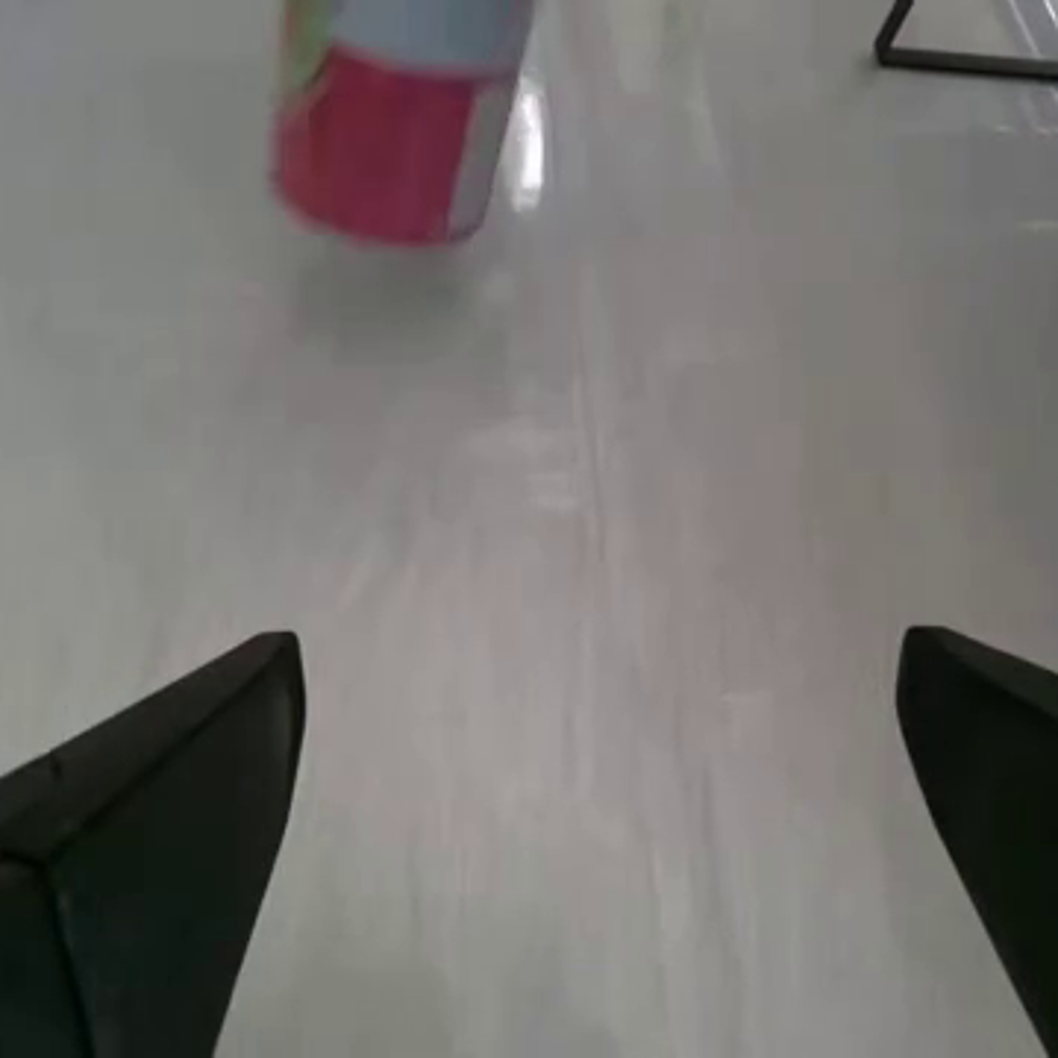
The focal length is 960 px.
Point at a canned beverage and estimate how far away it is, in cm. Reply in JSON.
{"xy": [398, 63], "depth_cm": 23.7}
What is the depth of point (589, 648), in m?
0.26
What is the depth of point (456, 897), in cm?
22.6
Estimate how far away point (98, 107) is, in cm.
32.9
